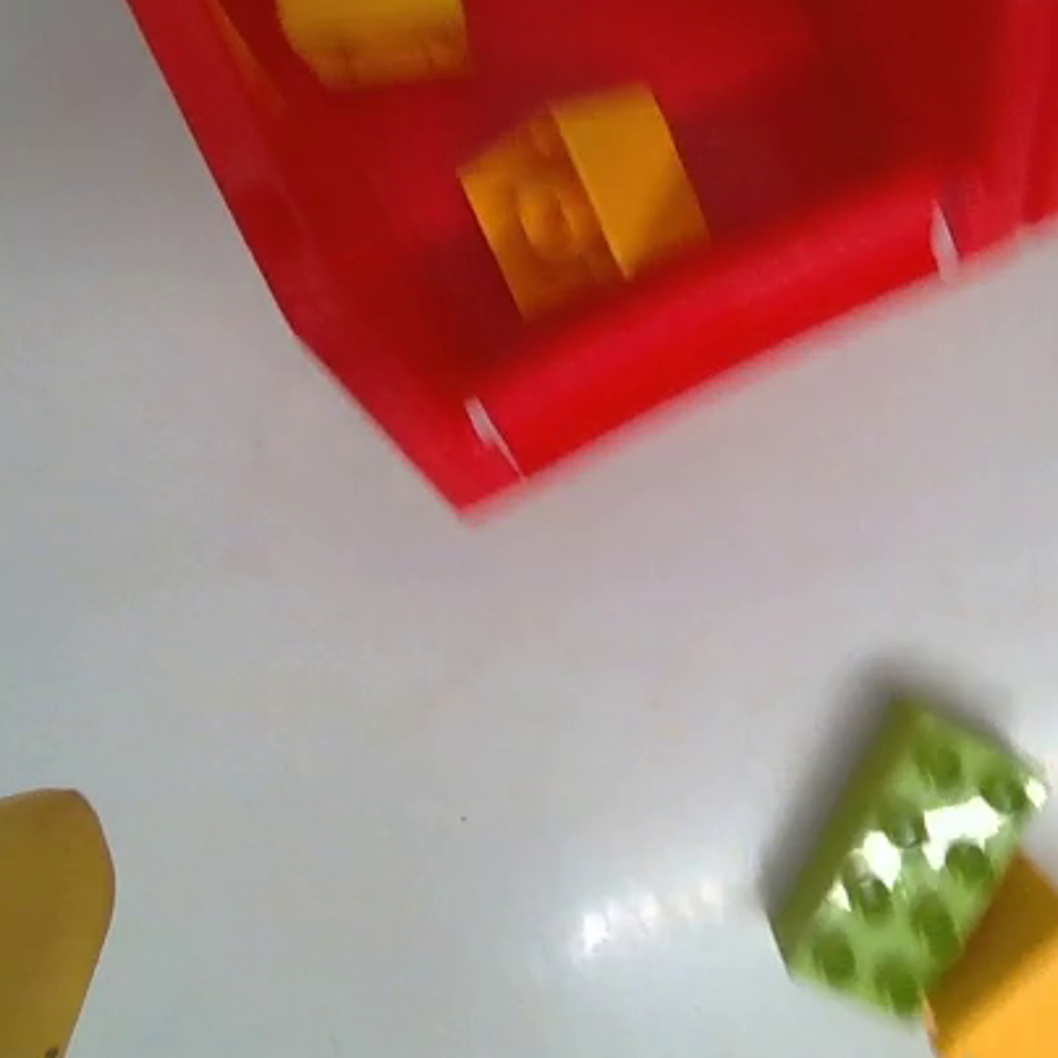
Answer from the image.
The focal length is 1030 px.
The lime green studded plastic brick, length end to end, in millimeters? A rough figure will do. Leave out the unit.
62
